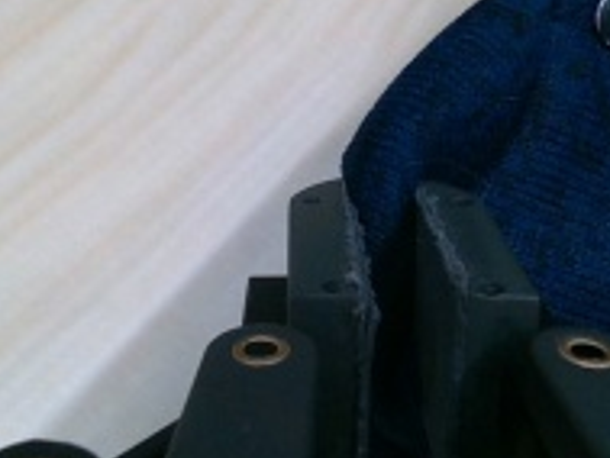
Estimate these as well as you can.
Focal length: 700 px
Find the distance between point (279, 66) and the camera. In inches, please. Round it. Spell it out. ten inches
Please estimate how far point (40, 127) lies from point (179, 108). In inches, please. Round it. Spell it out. two inches
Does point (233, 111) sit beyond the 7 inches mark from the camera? yes
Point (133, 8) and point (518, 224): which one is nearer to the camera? point (518, 224)
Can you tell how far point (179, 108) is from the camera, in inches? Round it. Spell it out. ten inches
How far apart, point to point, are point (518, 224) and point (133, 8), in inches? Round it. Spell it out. eight inches
